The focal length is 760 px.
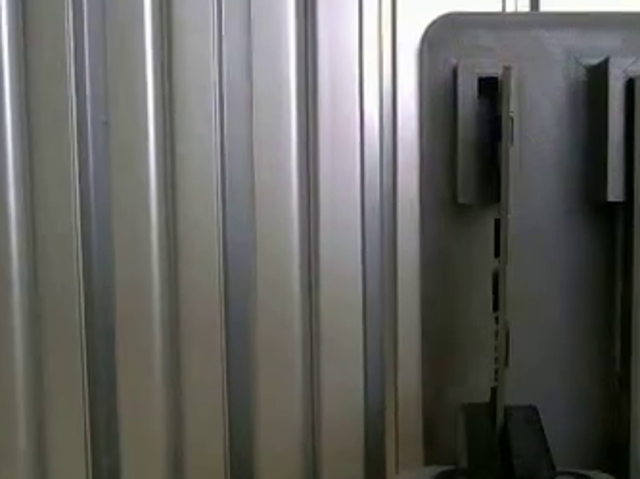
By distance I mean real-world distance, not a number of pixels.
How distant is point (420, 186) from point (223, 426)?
8.9 cm

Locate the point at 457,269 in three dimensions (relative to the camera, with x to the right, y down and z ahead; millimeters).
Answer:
(37, 8, 201)

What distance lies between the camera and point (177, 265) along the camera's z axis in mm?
222

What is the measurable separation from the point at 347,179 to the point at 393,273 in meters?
0.029

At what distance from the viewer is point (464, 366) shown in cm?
20.4

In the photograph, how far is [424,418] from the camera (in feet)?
0.683

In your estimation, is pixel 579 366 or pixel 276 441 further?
pixel 276 441

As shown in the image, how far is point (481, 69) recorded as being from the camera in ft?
0.635

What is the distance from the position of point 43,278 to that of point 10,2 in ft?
0.254

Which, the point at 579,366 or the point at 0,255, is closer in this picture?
the point at 579,366

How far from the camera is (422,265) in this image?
0.204 meters

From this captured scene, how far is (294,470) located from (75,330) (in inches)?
2.90

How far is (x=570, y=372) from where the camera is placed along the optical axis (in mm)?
198

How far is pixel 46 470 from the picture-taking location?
0.232m

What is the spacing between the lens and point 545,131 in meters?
0.193

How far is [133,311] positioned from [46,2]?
89mm

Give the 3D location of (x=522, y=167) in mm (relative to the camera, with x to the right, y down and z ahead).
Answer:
(54, -19, 195)

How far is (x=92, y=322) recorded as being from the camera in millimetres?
228

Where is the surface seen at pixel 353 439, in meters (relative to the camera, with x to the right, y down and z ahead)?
(0.010, 0.057, 0.218)

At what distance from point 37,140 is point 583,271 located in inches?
6.13
